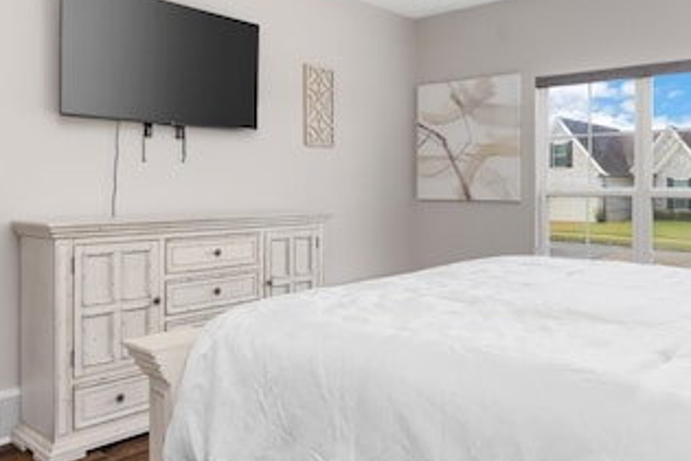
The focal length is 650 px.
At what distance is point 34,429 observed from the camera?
121 inches

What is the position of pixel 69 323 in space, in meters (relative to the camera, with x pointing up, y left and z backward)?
(-0.39, 1.15, -2.91)

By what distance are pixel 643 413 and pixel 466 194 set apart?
153 inches

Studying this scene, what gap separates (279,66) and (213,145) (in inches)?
29.1

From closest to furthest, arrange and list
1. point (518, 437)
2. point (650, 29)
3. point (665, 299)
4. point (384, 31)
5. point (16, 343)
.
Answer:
point (518, 437)
point (665, 299)
point (16, 343)
point (650, 29)
point (384, 31)

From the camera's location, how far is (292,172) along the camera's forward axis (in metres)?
4.38

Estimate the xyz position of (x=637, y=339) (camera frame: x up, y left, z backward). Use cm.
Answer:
(-25, -67, -143)

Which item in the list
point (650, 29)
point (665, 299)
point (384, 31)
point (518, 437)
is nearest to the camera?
point (518, 437)

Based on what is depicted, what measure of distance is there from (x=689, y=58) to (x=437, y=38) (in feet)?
6.42

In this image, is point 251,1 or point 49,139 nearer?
point 49,139

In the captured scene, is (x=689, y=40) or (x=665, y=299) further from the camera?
(x=689, y=40)

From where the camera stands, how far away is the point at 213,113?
3.79 metres

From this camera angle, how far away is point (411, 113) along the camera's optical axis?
17.0 ft

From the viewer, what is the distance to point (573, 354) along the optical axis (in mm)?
1316

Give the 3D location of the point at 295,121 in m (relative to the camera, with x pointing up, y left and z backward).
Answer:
(0.74, 0.32, -4.36)

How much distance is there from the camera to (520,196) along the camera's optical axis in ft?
15.0

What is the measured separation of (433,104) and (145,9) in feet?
7.76

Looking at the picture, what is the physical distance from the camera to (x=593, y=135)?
170 inches

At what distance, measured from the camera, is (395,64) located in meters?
5.03

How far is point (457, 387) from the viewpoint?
1.26 m

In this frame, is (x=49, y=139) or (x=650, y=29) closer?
(x=49, y=139)

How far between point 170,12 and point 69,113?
31.0 inches

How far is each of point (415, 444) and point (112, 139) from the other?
272cm
